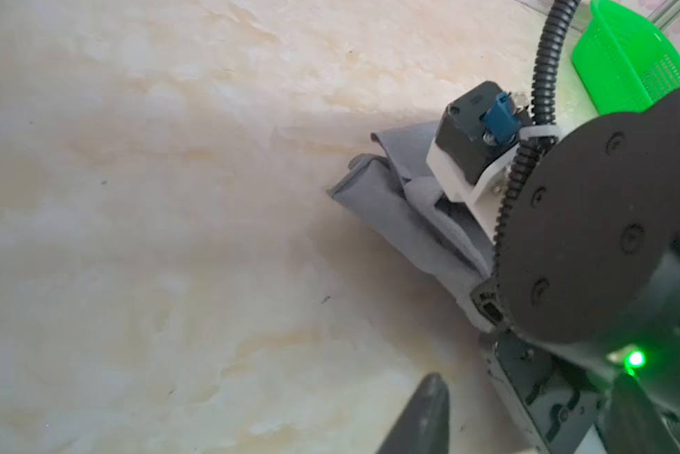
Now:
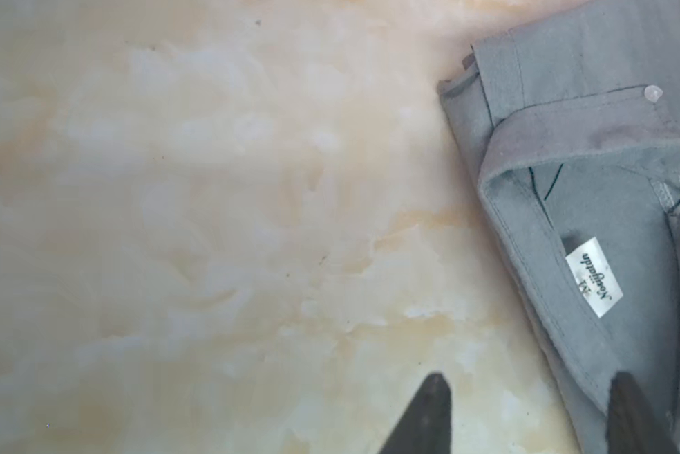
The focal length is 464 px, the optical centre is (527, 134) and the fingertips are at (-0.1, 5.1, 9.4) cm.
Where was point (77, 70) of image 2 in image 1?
out of view
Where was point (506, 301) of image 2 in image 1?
[351, 402]
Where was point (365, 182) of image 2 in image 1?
[212, 317]
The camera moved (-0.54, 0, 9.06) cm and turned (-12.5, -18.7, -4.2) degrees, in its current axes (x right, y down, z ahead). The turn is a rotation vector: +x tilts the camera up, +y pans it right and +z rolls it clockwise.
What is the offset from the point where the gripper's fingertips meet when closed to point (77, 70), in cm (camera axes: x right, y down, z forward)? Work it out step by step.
Same point in image 1: out of view, so can't triangulate
Estimated depth ≈ 20.3 cm
Right of the camera = (x − centre x) × depth / focal length = (77 − 527) × 20.3 / 464 = -19.7 cm
Down from the camera = (y − centre y) × depth / focal length = (70 − 134) × 20.3 / 464 = -2.8 cm
Offset = (right, down, depth) − fingertips = (-19.7, -2.8, 20.3) − (-0.1, 5.1, 9.4) = (-19.6, -7.9, 10.9) cm
Between the fingers? no
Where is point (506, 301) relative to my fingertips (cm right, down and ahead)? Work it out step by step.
Same point in image 1: (351, 402)
Lens distortion: small, but non-square pixels can throw off triangulation
Estimated depth ≈ 25.1 cm
Right of the camera ≈ -1.1 cm
Down from the camera ≈ 8.4 cm
Offset = (right, down, depth) − fingertips = (-1.1, 8.4, 25.1) − (-0.1, 5.1, 9.4) = (-1.0, 3.3, 15.7) cm
Between the fingers? no
